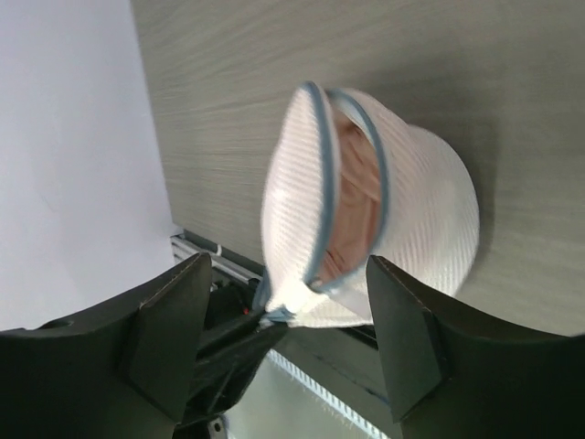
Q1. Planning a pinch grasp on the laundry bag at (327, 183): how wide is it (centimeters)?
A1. 14.2 cm

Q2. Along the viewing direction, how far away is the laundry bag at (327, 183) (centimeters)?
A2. 17.7 cm

